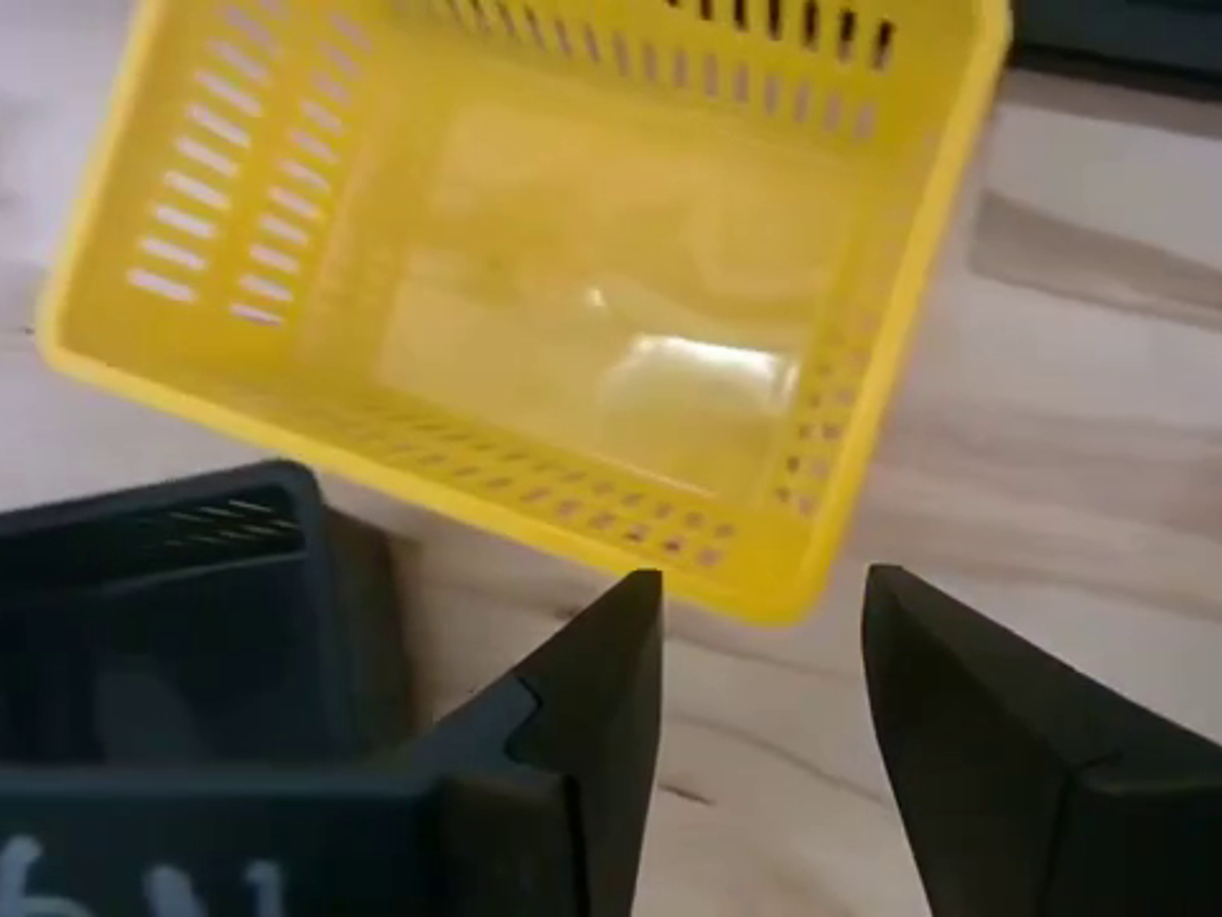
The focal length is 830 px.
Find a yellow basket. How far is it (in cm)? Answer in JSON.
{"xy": [538, 243], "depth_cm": 20.5}
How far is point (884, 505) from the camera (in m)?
0.19
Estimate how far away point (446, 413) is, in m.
0.20
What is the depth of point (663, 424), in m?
0.20
